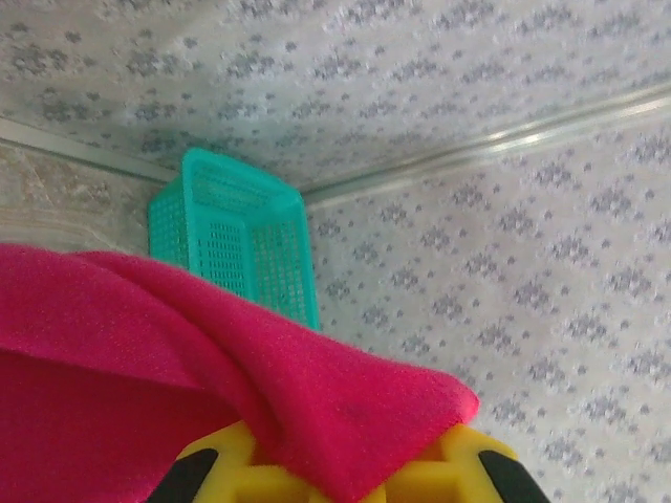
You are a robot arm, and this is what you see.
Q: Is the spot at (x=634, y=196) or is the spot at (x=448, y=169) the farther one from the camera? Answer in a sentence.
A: The spot at (x=448, y=169) is the farther one.
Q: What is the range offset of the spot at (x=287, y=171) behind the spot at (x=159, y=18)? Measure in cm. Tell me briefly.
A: Around 37.8 cm deeper.
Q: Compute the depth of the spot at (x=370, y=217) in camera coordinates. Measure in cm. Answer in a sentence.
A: The spot at (x=370, y=217) sits about 74.8 cm away.
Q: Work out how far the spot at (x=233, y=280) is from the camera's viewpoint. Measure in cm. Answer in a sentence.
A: Its depth is about 65.1 cm.
